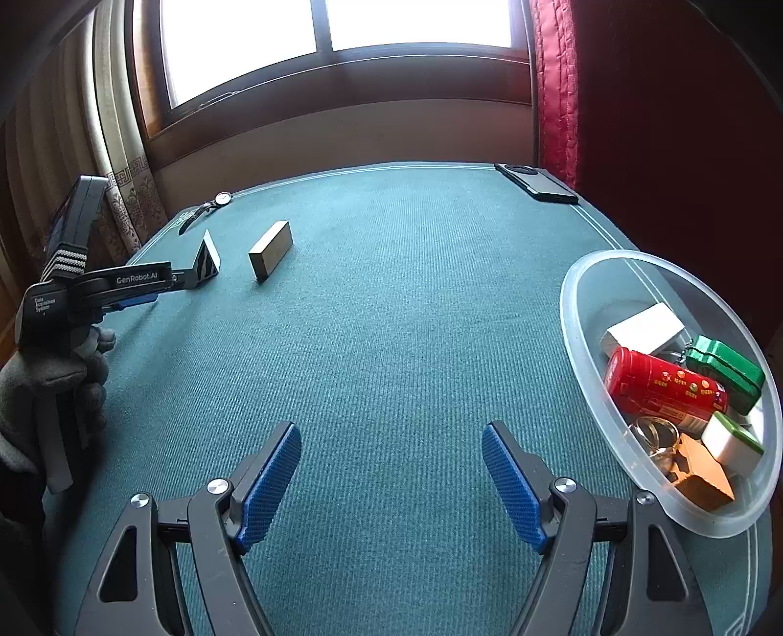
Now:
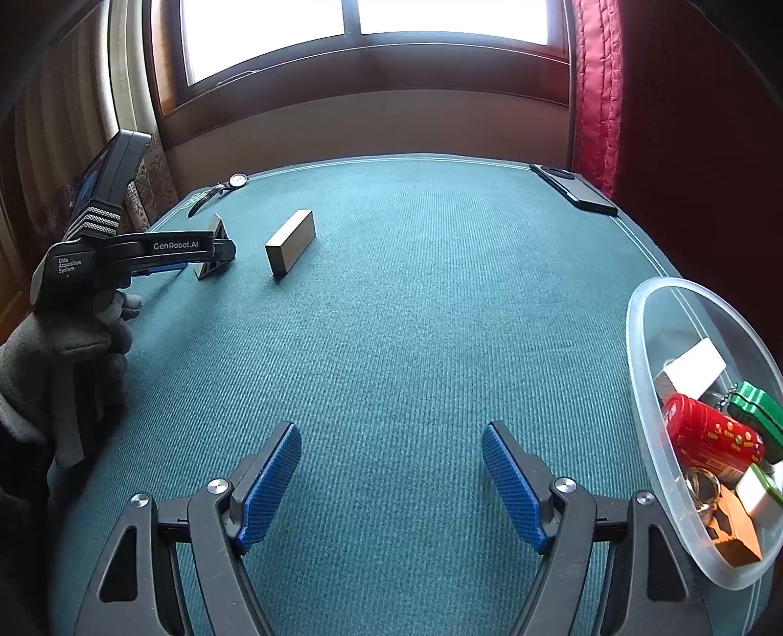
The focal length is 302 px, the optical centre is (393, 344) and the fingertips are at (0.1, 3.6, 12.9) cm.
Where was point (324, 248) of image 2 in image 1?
[300, 253]
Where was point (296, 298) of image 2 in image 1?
[276, 295]
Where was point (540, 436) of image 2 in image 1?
[485, 392]
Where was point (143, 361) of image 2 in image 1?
[129, 379]
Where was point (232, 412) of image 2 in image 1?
[225, 416]
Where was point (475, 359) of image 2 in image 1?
[426, 332]
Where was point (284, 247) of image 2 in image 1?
[265, 254]
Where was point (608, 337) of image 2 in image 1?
[554, 308]
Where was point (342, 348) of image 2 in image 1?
[314, 331]
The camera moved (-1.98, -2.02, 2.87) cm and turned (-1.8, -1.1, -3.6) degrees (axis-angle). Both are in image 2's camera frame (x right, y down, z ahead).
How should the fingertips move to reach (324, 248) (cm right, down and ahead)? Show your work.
Same point in image 1: (300, 253)
Lens distortion: too large to triangulate
Depth ≈ 24.1 cm
Right of the camera ≈ -5.8 cm
Down from the camera ≈ -8.0 cm
From the fingertips = (right, down, depth) - fingertips = (-5.8, -8.0, 24.1) - (0.1, 3.6, 12.9) = (-5.9, -11.6, 11.2) cm
If I closed now, would that point be between the fingertips? no
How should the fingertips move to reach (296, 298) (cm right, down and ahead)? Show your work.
Same point in image 1: (276, 295)
Lens distortion: too large to triangulate
Depth ≈ 20.1 cm
Right of the camera ≈ -6.7 cm
Down from the camera ≈ -3.2 cm
From the fingertips = (right, down, depth) - fingertips = (-6.7, -3.2, 20.1) - (0.1, 3.6, 12.9) = (-6.8, -6.8, 7.2) cm
If I closed now, would that point be between the fingertips? no
